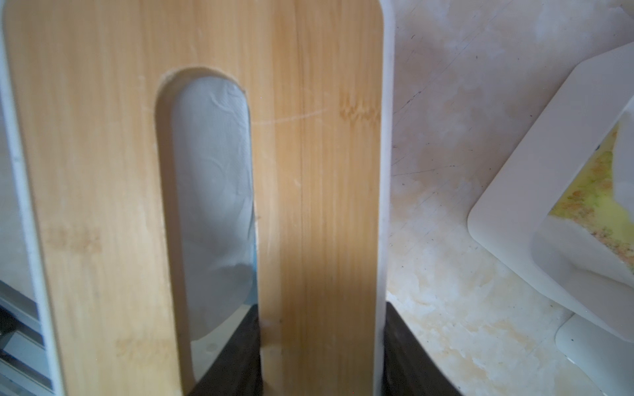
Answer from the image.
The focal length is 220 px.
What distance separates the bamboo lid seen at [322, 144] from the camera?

Depth: 7.5 cm.

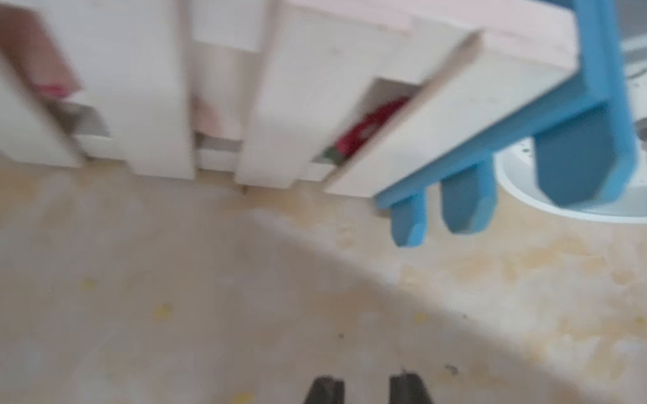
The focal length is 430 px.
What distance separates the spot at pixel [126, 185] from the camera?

Depth: 14.6 cm.

